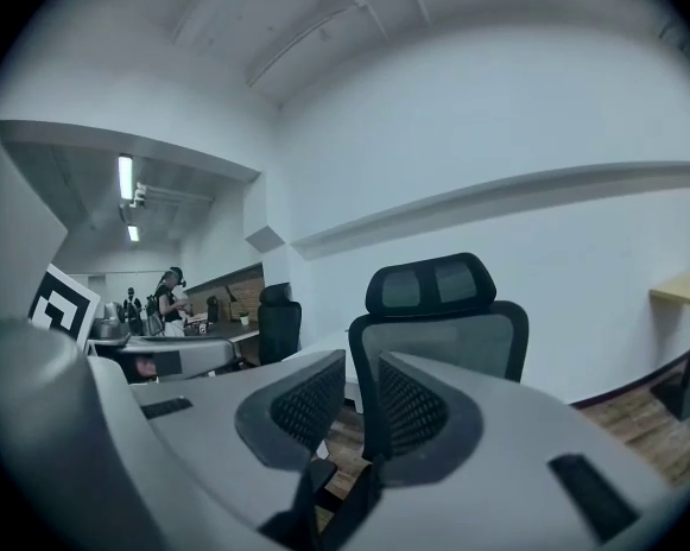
(1) Which of the spot at (242, 126) and the spot at (454, 145) is at the front, depth-wise?
Solution: spot at (454, 145)
(2) which is nearer, the spot at (360, 285) or the spot at (436, 325)
Solution: spot at (436, 325)
(3) Compute the depth of the spot at (214, 215) in camera coordinates. I need it in mm. No need to be exact.
Solution: 2590
(4) Which of these two is further from the camera: the spot at (336, 172), the spot at (400, 314)?
Solution: spot at (336, 172)
(5) How far is it from the spot at (242, 126) over to the spot at (214, 215) (mm)? No need to be exact.
Solution: 1954
